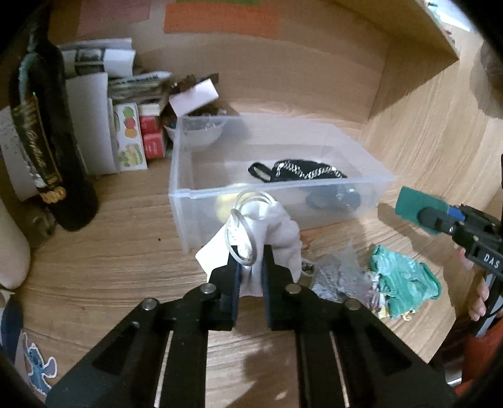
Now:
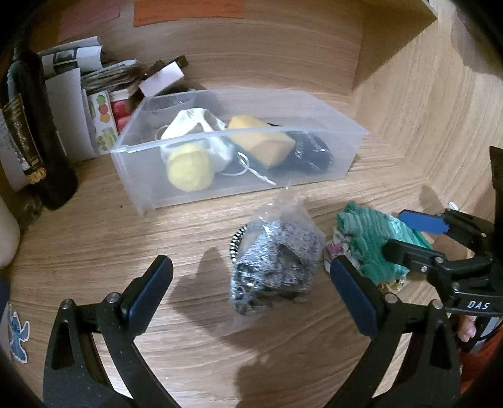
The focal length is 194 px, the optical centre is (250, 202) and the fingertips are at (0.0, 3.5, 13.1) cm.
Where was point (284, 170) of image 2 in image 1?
[323, 212]
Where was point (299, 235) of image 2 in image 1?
[350, 281]
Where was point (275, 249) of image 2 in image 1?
[335, 293]
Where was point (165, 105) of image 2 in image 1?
[197, 127]
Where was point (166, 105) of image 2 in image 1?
[198, 127]
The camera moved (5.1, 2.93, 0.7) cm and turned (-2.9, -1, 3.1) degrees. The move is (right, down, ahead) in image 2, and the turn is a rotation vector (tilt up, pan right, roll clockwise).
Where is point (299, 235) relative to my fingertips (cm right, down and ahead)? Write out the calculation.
Match in image 1: (350, 281)
Lens distortion: too large to triangulate
Estimated depth ~ 12.0 cm
Right of the camera = (x - centre x) * depth / focal length = (299 - 250) * 12.0 / 194 = 3.0 cm
Down from the camera = (y - centre y) * depth / focal length = (235 - 202) * 12.0 / 194 = 2.0 cm
From the fingertips = (right, down, depth) - fingertips = (3.0, 2.0, 12.0) - (0.0, 3.5, 13.1) = (3.0, -1.5, -1.1) cm
Would closing now pinch that exact spot? maybe
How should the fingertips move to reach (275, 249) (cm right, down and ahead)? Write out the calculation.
Match in image 1: (335, 293)
Lens distortion: too large to triangulate
Estimated depth ~ 11.1 cm
Right of the camera = (x - centre x) * depth / focal length = (275 - 250) * 11.1 / 194 = 1.4 cm
Down from the camera = (y - centre y) * depth / focal length = (249 - 202) * 11.1 / 194 = 2.7 cm
From the fingertips = (right, down, depth) - fingertips = (1.4, 2.7, 11.1) - (0.0, 3.5, 13.1) = (1.4, -0.8, -2.0) cm
Would closing now pinch that exact spot? maybe
